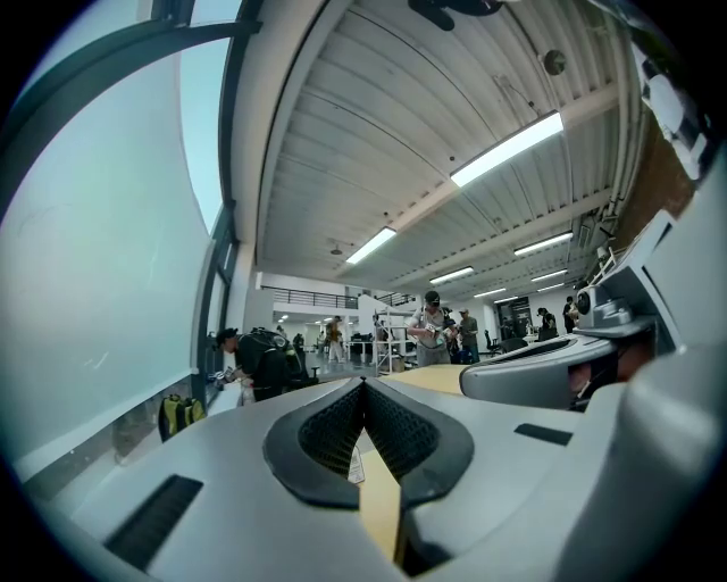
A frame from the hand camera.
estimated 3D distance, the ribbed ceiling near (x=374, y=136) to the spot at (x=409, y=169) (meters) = 0.54
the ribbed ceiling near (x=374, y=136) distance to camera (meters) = 1.26
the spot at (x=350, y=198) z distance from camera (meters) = 2.04
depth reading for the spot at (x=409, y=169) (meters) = 1.61
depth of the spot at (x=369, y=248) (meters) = 2.59
